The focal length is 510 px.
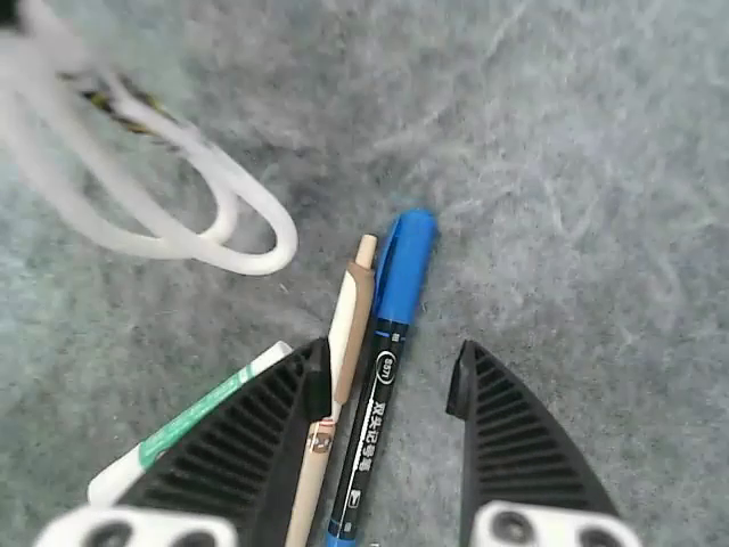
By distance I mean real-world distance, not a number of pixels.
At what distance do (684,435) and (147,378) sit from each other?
0.634ft

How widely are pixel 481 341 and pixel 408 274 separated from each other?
36 millimetres

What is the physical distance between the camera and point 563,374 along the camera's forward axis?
183mm

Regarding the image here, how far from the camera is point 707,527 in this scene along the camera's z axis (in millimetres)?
177

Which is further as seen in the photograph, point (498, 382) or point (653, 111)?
point (653, 111)

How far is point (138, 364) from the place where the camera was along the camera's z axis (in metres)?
0.192

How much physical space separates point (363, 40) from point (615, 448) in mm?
177

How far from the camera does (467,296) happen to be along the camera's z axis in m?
0.187

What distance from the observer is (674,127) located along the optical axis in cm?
19.1

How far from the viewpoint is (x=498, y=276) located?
18.7 centimetres

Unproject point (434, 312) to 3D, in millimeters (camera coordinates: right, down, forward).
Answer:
(22, 14, 187)

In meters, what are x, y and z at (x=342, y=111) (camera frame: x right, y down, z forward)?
(-0.013, -0.062, 0.197)

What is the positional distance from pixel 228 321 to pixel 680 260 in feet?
0.544

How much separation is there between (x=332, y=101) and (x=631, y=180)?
4.54 inches

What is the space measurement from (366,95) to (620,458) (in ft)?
0.528

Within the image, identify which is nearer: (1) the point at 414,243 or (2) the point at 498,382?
(2) the point at 498,382

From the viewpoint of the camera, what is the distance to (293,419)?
4.09 inches

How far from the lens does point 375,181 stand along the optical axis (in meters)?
0.193

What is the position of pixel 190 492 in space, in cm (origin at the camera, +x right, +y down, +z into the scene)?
(-2.9, 3.5, 8.2)

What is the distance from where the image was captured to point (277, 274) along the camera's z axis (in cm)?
19.2
